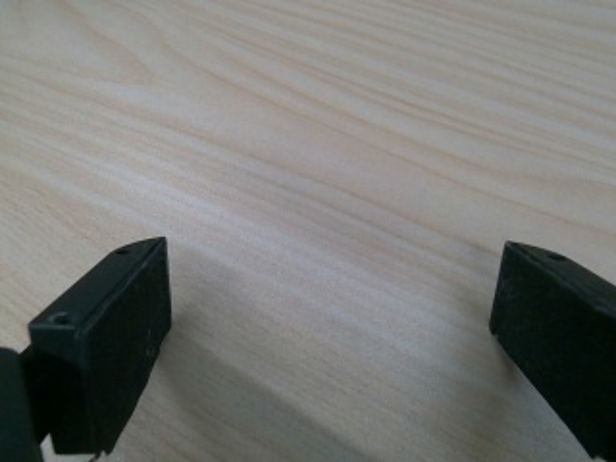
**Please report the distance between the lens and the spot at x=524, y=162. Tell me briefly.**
The depth of the spot at x=524, y=162 is 13.1 centimeters.

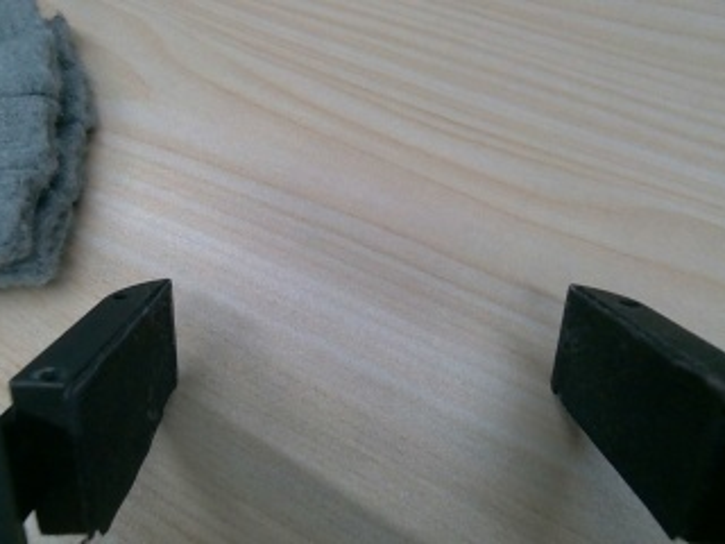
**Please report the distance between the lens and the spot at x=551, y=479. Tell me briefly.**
The depth of the spot at x=551, y=479 is 9.9 centimeters.

